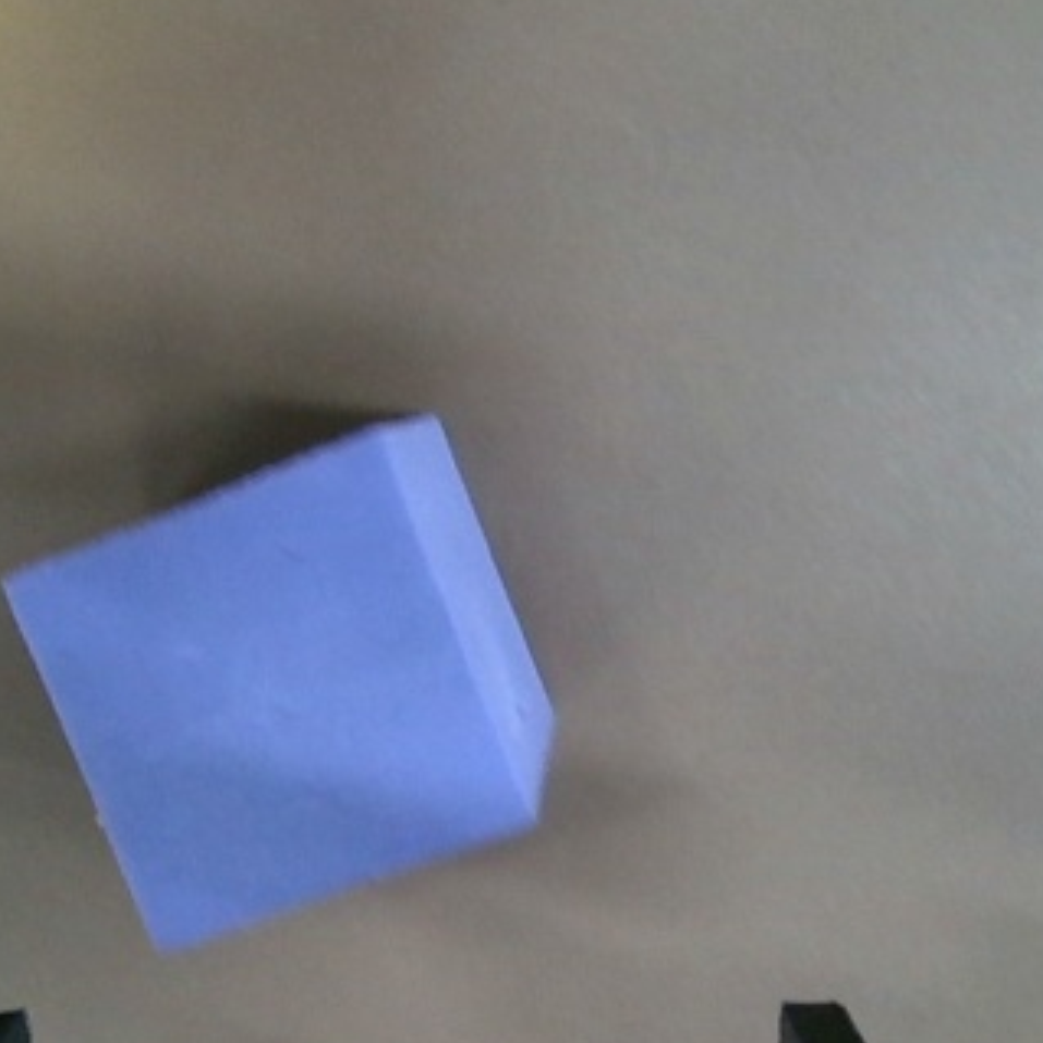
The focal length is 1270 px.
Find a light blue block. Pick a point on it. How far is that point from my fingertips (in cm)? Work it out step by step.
Where the fingertips would meet: pixel (408, 1028), depth ≈ 16.4 cm
Light blue block: pixel (292, 678), depth ≈ 16.8 cm
Ahead = object depth - fingertip depth = 16.8 - 16.4 = 0.4 cm
Right of the fingertips ≈ -1.6 cm
Down from the fingertips ≈ -4.5 cm
Total distance = sqrt(ahead^2 + right^2 + down^2) = sqrt(0.4^2 + (-1.6)^2 + (-4.5)^2) = 4.8 cm
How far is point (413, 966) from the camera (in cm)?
24.1
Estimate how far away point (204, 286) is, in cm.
22.9
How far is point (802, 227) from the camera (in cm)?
21.7
